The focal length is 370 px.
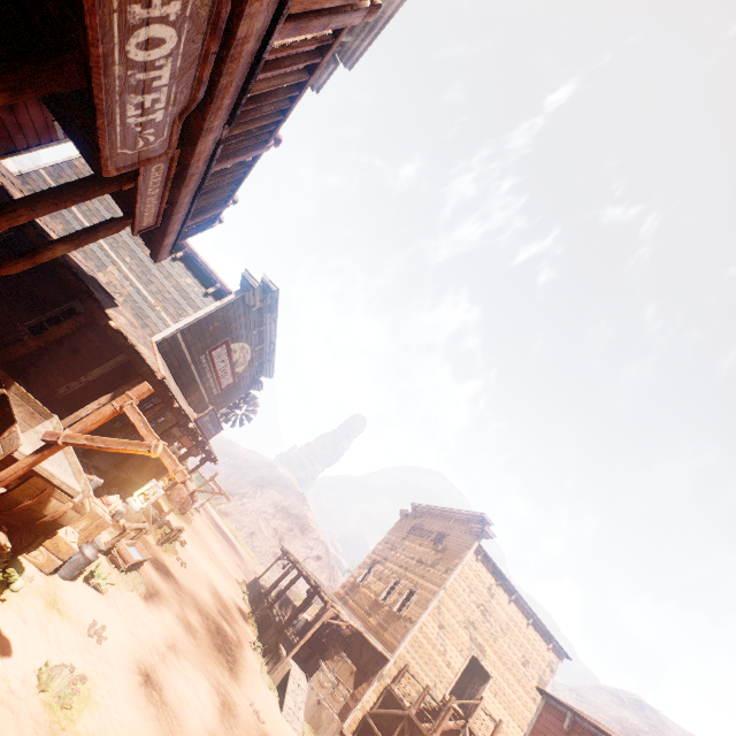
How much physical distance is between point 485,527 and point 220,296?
58.7ft

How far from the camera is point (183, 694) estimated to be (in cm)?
836

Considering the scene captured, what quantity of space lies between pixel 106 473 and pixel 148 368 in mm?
5130

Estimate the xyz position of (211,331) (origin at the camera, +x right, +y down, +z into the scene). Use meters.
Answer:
(-5.80, -1.34, 13.59)

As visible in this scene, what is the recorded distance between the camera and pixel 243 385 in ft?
67.3

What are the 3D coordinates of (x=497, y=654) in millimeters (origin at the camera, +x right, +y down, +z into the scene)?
(6696, 14851, 19047)

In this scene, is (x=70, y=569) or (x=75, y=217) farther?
(x=75, y=217)

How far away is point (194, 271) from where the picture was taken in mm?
12883

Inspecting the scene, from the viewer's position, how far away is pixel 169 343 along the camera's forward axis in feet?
40.1

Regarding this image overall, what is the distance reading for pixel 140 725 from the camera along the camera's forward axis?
6328 mm

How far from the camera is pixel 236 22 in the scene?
5.67 ft

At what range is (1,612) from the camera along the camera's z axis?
5422 mm

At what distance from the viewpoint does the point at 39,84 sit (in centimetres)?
224

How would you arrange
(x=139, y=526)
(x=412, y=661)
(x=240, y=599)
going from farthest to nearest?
1. (x=240, y=599)
2. (x=412, y=661)
3. (x=139, y=526)

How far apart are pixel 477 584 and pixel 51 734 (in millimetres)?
19199

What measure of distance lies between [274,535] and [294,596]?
1753 cm

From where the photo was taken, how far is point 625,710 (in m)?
70.4

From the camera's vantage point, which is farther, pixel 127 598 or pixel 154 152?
pixel 127 598

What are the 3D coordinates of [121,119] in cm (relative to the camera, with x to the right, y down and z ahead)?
(-132, -133, 197)

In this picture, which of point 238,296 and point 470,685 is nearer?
point 238,296

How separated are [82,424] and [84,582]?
536 centimetres

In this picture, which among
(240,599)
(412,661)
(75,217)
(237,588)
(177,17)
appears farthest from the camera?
(237,588)

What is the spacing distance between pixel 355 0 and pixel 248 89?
34.2 inches
